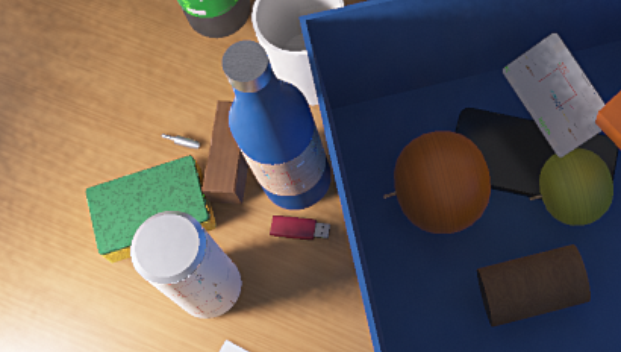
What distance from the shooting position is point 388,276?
31.56 inches

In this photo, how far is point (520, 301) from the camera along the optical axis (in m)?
0.737

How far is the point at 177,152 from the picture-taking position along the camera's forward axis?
0.867m

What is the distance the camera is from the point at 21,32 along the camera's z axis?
3.042ft

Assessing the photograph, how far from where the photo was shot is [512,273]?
74.3cm

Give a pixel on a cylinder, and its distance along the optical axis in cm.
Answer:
[533,286], 73.6 cm

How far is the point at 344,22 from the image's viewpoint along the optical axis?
2.344 ft

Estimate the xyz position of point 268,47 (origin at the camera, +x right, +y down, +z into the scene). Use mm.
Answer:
(-33, -103, 777)

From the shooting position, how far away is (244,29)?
2.948ft

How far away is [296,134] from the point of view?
2.297 feet
